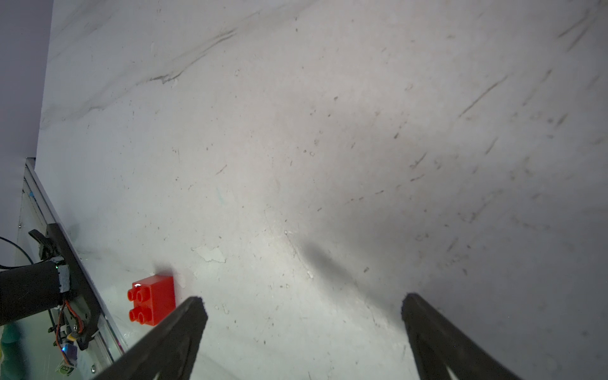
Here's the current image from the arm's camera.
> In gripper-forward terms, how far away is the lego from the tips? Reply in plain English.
Moving straight along its axis, the tool tip reaches the level of the lego after 2.3 inches.
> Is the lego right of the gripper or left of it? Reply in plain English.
To grasp the lego, the jaws have to slide left.
